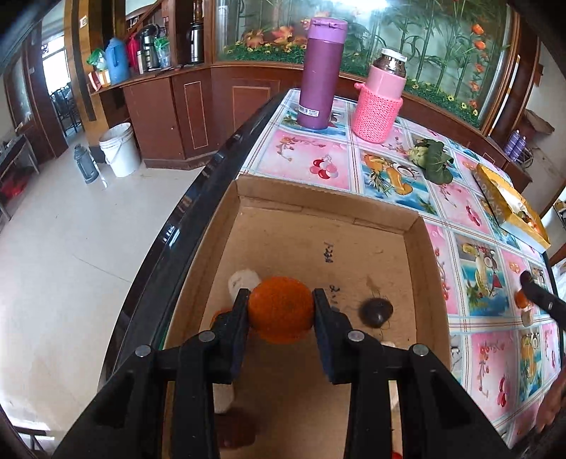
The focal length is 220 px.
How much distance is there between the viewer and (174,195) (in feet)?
4.15

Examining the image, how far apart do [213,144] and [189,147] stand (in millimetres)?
170

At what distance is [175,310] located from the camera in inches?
5.03

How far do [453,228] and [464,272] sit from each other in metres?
0.07

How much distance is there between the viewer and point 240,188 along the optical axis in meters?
0.22

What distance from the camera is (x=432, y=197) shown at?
0.936ft

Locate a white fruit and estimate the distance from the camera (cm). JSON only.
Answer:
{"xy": [242, 279], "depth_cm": 15.1}

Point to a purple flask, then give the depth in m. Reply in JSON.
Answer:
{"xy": [320, 72], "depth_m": 0.278}

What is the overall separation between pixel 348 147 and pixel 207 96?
1.17 meters

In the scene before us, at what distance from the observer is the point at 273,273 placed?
188 mm

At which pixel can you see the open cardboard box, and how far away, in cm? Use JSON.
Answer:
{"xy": [420, 261], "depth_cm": 19.0}

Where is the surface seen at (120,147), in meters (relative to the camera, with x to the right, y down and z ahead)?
(-1.184, -0.664, 1.172)

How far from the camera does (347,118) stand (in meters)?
0.41

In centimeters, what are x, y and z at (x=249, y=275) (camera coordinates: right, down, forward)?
(-2.3, 2.7, 15.3)

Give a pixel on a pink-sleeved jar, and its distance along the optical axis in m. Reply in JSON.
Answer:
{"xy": [380, 96], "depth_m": 0.282}

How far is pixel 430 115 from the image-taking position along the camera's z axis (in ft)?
2.97

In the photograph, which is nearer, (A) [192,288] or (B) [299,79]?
(A) [192,288]

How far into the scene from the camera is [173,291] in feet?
0.56

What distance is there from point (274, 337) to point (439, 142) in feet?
1.33

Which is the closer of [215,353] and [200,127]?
[215,353]

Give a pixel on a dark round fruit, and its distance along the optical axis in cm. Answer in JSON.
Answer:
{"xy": [375, 311], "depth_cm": 15.5}

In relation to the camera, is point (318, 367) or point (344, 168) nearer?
point (318, 367)
